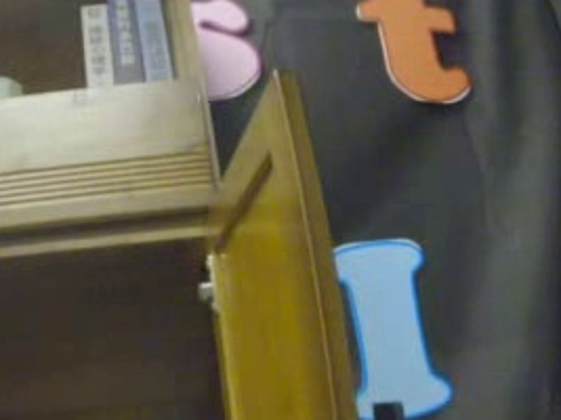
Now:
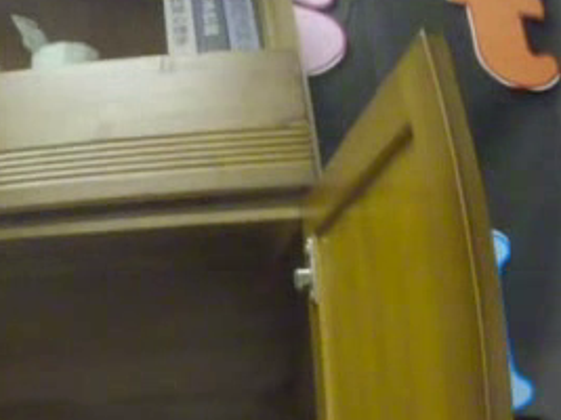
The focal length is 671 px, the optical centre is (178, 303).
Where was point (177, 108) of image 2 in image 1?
[90, 138]
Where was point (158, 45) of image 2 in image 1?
[78, 75]
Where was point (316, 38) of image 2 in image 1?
[229, 64]
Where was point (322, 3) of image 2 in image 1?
[237, 27]
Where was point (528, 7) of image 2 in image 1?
[439, 22]
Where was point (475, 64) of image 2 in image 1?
[387, 81]
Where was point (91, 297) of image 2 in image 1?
[21, 316]
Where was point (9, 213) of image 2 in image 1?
out of view
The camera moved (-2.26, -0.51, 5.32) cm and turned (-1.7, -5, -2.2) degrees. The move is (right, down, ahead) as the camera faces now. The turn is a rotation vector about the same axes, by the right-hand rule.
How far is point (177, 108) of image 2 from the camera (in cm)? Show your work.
Match in image 1: (90, 138)
Lens distortion: too large to triangulate
Estimated depth: about 57.9 cm
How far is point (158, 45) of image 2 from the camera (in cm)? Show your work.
Match in image 1: (78, 75)
Lens distortion: too large to triangulate
Estimated depth: about 101.7 cm
